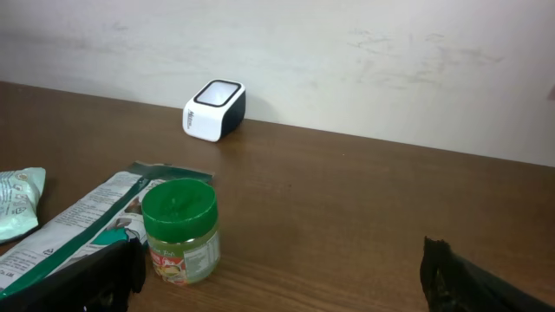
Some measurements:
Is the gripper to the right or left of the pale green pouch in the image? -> right
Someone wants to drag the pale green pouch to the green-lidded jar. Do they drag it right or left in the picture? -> right
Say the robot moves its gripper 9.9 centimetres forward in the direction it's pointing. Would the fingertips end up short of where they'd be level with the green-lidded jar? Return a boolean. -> true
